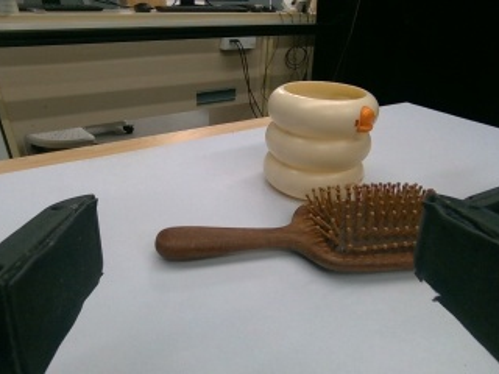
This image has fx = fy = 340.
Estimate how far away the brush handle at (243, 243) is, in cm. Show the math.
Actual span ≈ 10.2 cm
Edge pixels: (156, 243), (295, 243)
Apparent span = 295 − 156 = 139 px
Depth = focal length × actual span ÷ apparent span = 340 × 10.2 ÷ 139 = 24.9 cm
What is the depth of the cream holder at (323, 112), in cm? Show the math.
Actual span ≈ 9.5 cm
Edge pixels: (265, 136), (369, 145)
Apparent span = √((369 − 265)² + (145 − 136)²) = 104 px
Depth = focal length × actual span ÷ apparent span = 340 × 9.5 ÷ 104 = 31.1 cm
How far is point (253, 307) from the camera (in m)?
0.213
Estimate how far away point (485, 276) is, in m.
0.069
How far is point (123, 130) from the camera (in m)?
2.128
